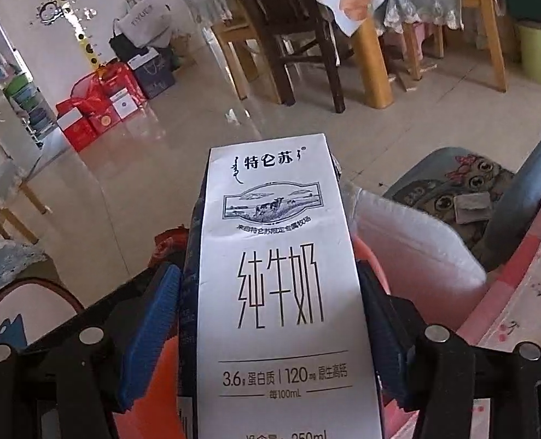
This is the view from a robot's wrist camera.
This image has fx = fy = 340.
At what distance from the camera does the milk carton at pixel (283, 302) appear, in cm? 10.5 cm
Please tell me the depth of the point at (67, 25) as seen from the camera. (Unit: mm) 2186 mm
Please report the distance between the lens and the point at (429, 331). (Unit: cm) 7.6 cm
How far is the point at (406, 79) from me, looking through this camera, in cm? 133.7 cm
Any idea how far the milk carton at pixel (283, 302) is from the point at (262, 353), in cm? 1.8 cm
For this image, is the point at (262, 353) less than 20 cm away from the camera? Yes
